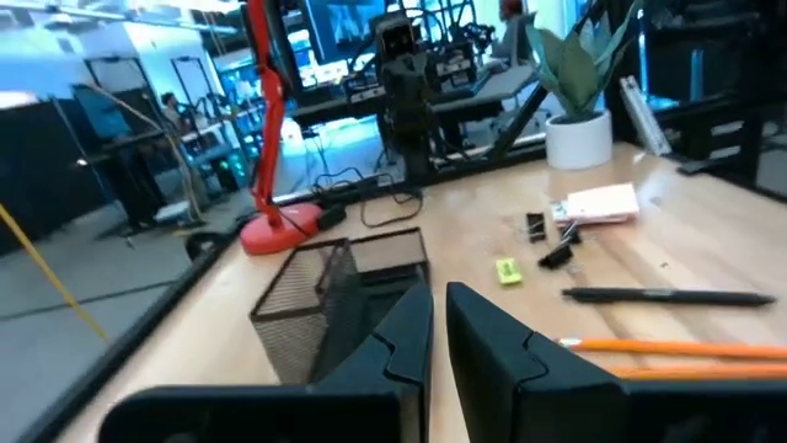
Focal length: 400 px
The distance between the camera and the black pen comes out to 345 mm.
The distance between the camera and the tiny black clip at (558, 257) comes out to 401 mm.
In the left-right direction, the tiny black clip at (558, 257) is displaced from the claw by 152 mm right.
